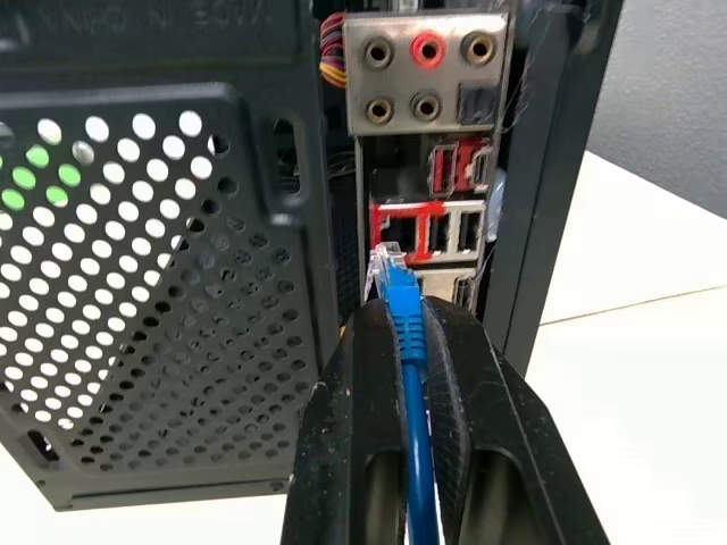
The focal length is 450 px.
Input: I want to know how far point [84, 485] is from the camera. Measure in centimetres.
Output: Roughly 18.1 cm.
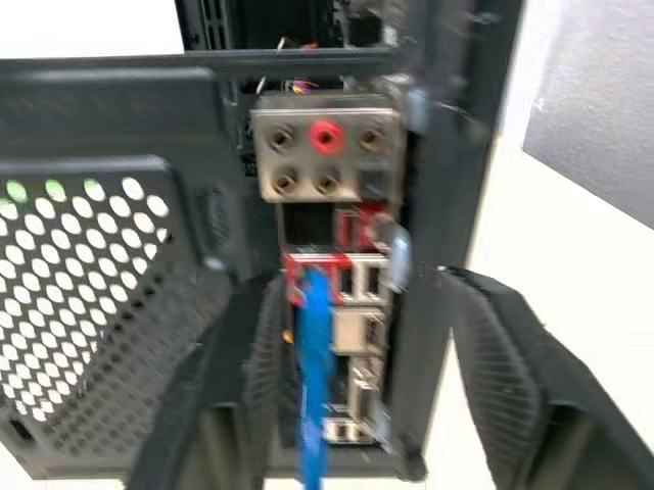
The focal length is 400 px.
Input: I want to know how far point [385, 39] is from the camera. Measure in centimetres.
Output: Roughly 9.9 cm.
